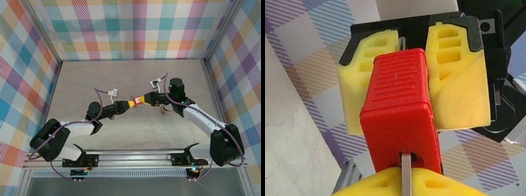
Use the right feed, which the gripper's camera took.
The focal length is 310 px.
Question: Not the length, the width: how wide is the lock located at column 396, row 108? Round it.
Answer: 2 cm

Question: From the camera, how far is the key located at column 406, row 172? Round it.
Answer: 8 cm

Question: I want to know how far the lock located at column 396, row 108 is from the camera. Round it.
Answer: 9 cm

